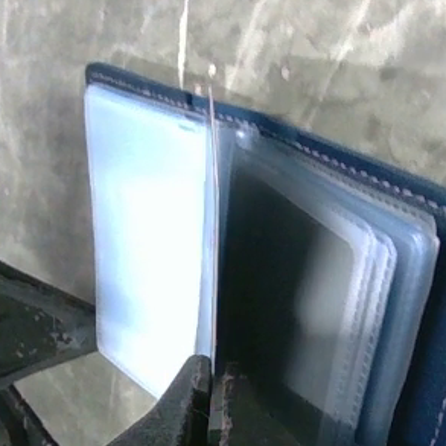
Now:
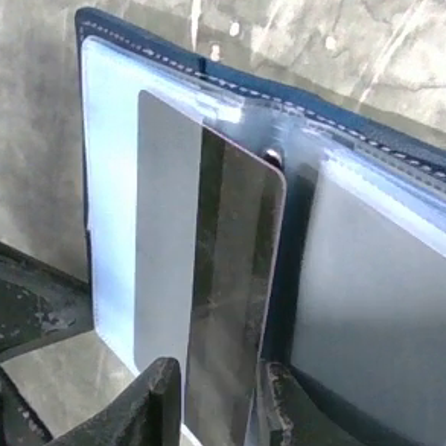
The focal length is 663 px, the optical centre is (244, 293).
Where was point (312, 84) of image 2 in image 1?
[273, 108]
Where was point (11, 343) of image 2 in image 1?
[29, 361]
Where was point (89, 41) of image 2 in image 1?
[95, 88]
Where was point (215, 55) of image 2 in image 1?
[198, 91]
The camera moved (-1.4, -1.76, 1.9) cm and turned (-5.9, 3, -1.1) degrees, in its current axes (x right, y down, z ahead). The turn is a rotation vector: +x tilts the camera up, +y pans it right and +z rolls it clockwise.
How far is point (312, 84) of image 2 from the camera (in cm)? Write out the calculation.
Match in image 1: (273, 108)
Lens distortion: small
Corrected for the turn = (273, 108) rotated by (5.9, -3, 1.1) degrees = (243, 32)
Disparity in x = 243 − 312 = -69 px
Pixels from centre = 243 − 244 = -1 px
Depth = (focal length × move right − pixels from centre × move ahead) / disparity = (663 × (-1.4) − (-1) × 1.9) / (-69) = (-928.2 − (-1.9)) / (-69) = -926.3 / (-69) = 13.4 cm
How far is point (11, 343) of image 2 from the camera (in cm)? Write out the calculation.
Match in image 1: (29, 361)
Lens distortion: small
Corrected for the turn = (29, 361) rotated by (5.9, -3, 1.1) degrees = (-10, 289)
Disparity in y = 289 − 343 = -54 px
Pixels from centre = 289 − 293 = -4 px
Depth = (focal length × move down − pixels from centre × move ahead) / disparity = (663 × (-1.76) − (-4) × 1.9) / (-54) = (-1166.88 − (-7.6)) / (-54) = -1159.28 / (-54) = 21.5 cm
